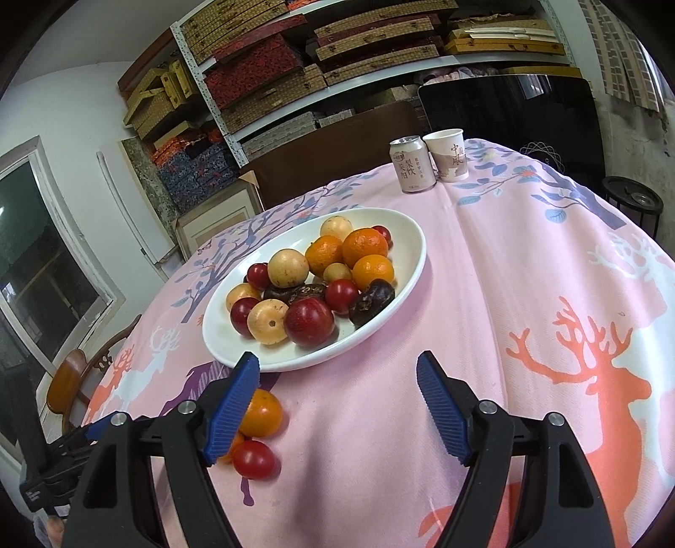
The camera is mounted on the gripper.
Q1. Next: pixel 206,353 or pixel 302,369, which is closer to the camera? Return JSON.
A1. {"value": "pixel 302,369"}

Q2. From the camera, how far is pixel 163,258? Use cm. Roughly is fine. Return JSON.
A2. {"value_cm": 130}

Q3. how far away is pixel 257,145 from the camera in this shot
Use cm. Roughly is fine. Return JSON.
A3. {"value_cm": 113}

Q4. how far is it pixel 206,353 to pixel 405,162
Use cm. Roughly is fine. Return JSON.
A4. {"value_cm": 40}

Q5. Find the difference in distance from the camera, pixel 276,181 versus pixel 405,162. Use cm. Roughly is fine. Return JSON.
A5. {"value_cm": 79}

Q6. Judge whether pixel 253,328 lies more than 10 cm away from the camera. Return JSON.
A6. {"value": true}

